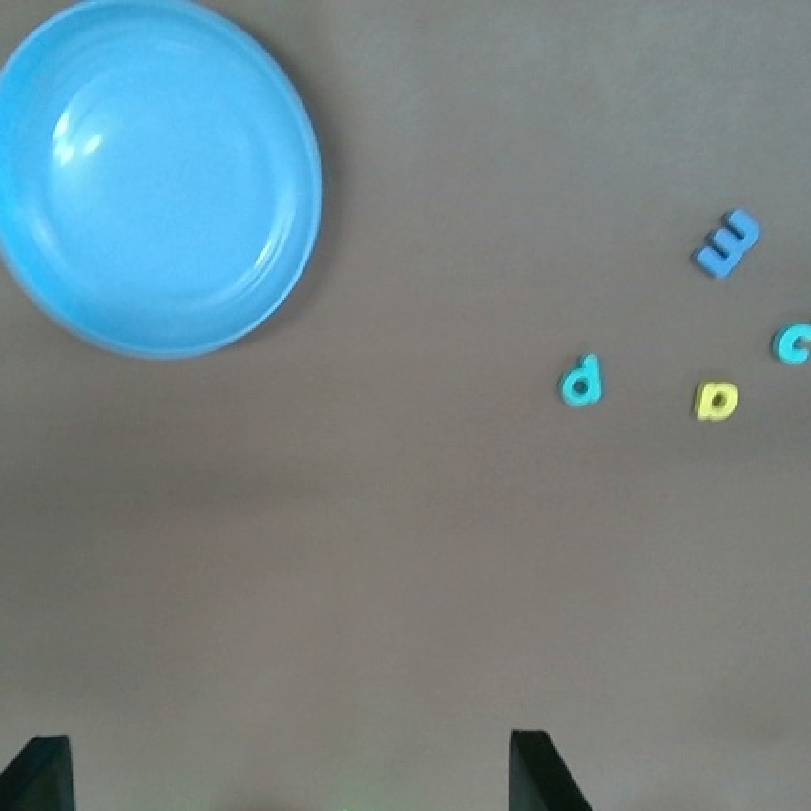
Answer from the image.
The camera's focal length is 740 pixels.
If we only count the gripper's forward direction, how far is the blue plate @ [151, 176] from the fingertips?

0.297 m forward.

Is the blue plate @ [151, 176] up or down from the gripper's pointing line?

Move the gripper up.

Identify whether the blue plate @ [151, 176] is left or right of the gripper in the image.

Left, that's it.

